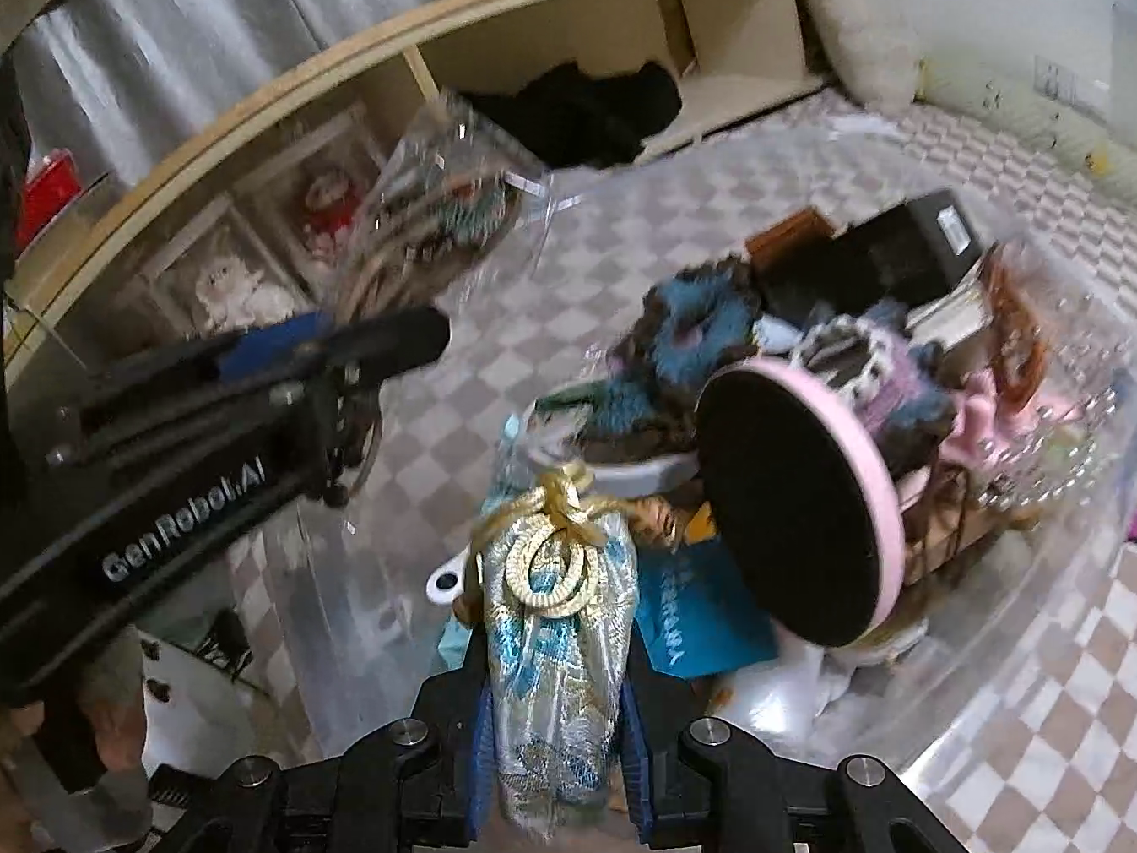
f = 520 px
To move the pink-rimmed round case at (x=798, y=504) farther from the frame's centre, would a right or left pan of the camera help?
Left.
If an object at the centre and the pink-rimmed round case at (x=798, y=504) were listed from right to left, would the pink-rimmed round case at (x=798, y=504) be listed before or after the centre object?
Before.
